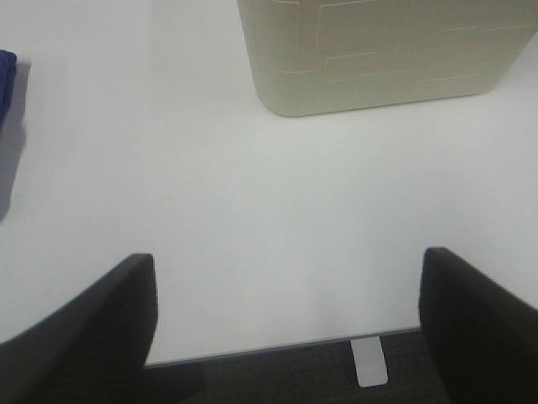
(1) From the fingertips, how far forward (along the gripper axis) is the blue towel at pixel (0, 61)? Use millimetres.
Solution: Something like 294 mm.
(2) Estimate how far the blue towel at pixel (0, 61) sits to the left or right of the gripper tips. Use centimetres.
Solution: From here, 22.7 cm left.
